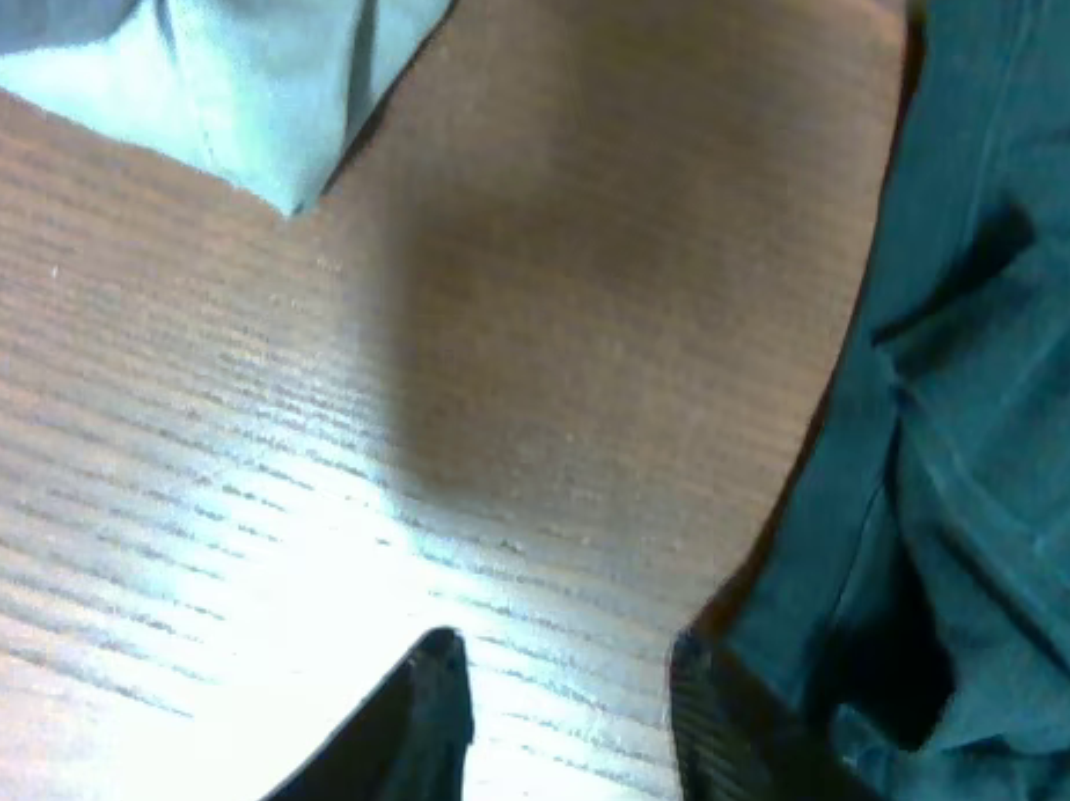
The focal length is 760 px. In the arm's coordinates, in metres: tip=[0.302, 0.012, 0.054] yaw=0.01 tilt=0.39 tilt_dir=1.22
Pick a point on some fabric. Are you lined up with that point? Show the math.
Fabric: pixel (1024, 614)
Going straight down, the gripper lands at: (521, 527)
Error right in the picture: about 0.117 m
Error up in the picture: about -0.022 m
Picture right, in the arm's axes = (cos(yaw), sin(yaw)) = (cos(0.01), sin(0.01)) = (1.000, 0.010)
Picture up, in the arm's axes = (-sin(yaw), cos(yaw)) = (-0.010, 1.000)
Move = error right * picture right + error up * picture up = 0.117 * (1.000, 0.010) + (-0.022) * (-0.010, 1.000) = (0.117, -0.021) m
Goal = tip + move = (0.302, 0.012) + (0.117, -0.021) = (0.419, -0.009) m
Length of the move = sqrt(0.117^2 + (-0.021)^2) = 0.119 m
Lined up (within 0.02 m)? 0.119 >= 0.02, so no
